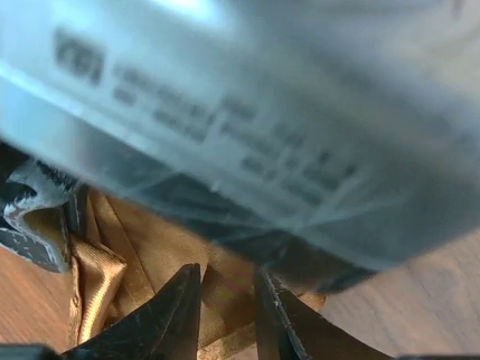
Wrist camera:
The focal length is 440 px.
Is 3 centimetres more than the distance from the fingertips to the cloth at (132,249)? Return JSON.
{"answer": false}
